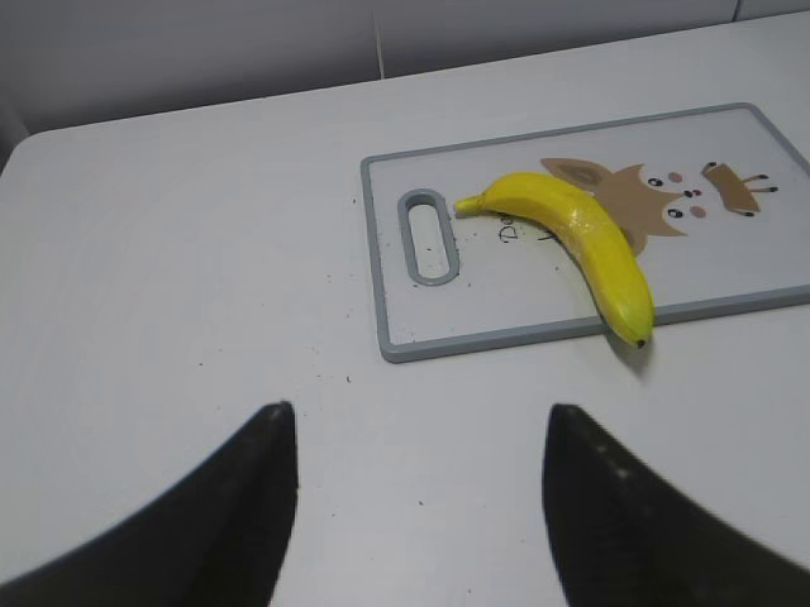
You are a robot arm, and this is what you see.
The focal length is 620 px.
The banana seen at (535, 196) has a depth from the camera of 0.479 meters.
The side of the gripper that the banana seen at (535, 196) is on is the right.
